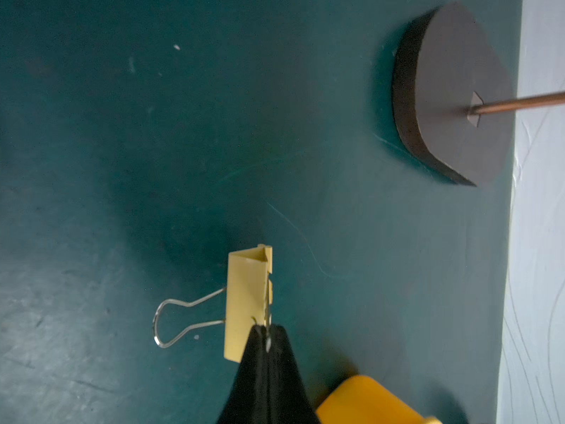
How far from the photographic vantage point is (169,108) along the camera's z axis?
11.2cm

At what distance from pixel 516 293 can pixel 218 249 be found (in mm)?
574

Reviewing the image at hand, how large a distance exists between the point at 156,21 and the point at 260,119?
0.065 meters

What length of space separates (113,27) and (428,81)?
8.14 inches

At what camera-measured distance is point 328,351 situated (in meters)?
0.204

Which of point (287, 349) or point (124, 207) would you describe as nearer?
point (287, 349)

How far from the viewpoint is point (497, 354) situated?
0.483m

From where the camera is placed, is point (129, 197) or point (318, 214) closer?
point (129, 197)

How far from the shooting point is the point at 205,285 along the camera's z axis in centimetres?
13.7

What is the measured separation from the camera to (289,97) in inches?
5.80

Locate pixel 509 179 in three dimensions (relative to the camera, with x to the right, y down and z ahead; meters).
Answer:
(0.340, -0.046, 0.375)

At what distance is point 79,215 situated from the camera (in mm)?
99

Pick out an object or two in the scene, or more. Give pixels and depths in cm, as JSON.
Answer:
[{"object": "yellow clip", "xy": [247, 301], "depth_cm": 10.2}, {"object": "green mat", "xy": [80, 183], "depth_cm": 9.8}]

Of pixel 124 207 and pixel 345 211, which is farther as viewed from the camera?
pixel 345 211

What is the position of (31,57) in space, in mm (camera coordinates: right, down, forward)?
(-96, -55, 83)

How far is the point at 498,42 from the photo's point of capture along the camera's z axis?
0.285 meters

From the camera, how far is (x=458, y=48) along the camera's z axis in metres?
0.205

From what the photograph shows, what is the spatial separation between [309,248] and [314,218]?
21 millimetres
